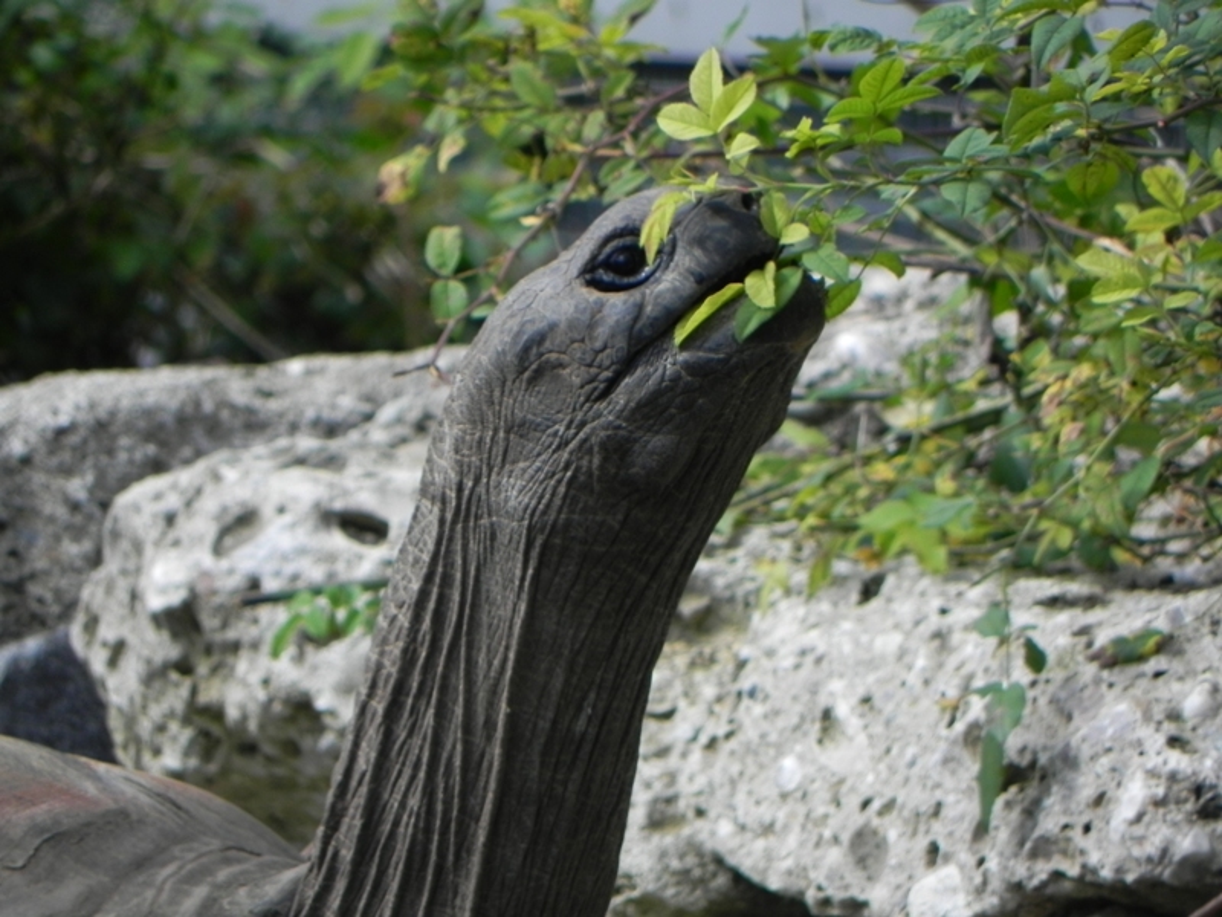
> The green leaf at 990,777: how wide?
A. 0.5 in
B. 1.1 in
A
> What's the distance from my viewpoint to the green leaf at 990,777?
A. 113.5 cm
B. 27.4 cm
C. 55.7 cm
A
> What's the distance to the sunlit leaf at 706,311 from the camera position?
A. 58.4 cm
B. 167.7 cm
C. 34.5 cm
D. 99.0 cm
D
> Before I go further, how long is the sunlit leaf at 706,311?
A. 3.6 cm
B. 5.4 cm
A
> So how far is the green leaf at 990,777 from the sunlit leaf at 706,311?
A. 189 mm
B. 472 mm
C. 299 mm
C
